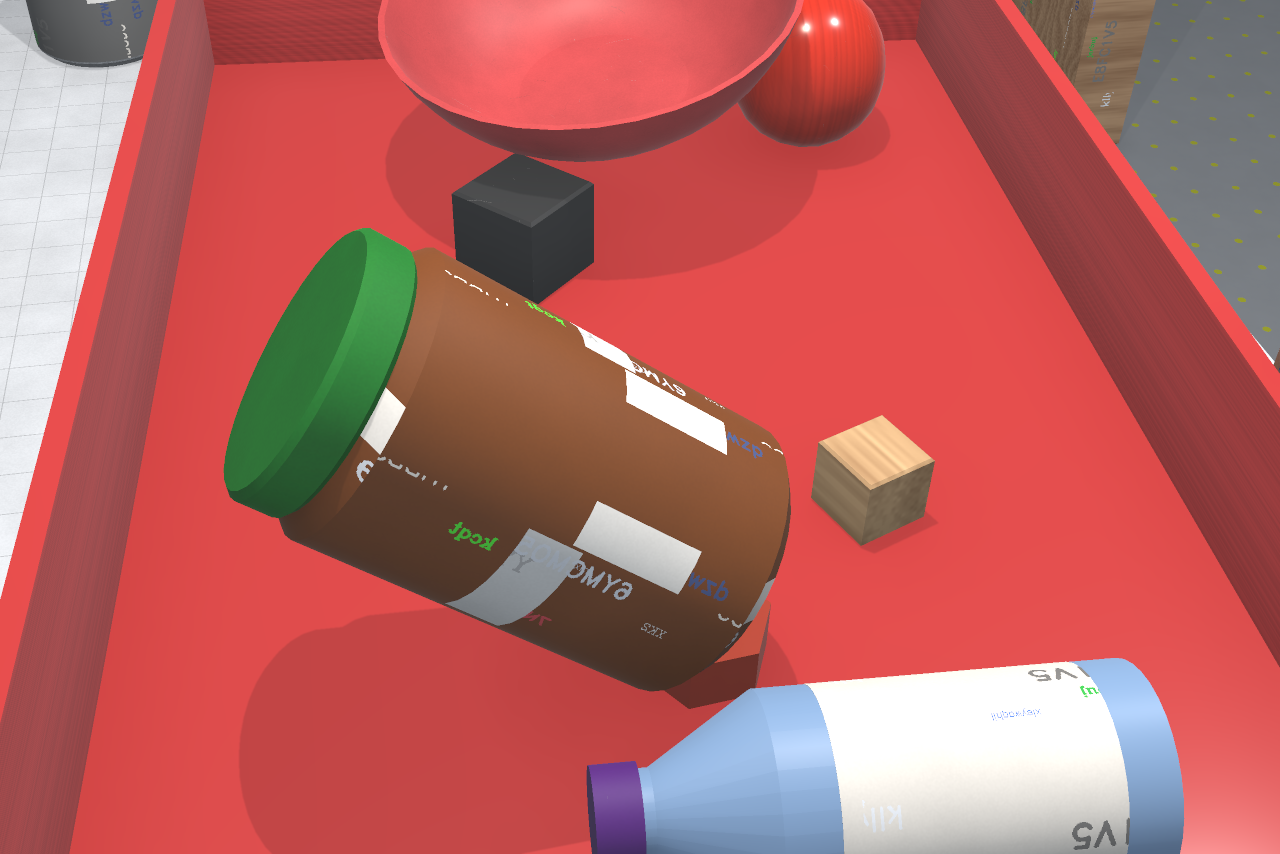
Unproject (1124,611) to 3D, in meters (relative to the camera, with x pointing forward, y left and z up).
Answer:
(0.518, -0.166, -0.063)

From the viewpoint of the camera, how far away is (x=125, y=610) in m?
0.51

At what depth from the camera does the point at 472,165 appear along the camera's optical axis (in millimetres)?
732

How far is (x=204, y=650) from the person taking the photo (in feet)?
1.62

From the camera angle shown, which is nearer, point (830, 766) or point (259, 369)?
point (830, 766)

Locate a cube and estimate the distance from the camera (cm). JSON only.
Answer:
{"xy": [525, 226], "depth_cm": 61.8}

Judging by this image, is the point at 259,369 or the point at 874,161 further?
the point at 874,161

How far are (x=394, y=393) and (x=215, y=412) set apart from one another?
9.40 inches

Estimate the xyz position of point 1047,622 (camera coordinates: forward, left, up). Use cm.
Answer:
(51.4, -13.9, -6.7)

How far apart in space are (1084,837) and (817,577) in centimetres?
15.3

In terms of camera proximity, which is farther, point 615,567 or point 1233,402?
point 1233,402

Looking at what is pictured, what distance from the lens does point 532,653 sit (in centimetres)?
49.8

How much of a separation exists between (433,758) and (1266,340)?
1423 millimetres

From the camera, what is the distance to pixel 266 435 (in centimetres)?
39.0

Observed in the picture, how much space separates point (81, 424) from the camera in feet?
1.58

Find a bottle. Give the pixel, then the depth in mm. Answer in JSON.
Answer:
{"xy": [911, 770], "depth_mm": 391}

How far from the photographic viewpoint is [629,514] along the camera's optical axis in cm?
40.0

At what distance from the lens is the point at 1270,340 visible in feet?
5.44

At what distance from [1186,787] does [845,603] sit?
0.12m
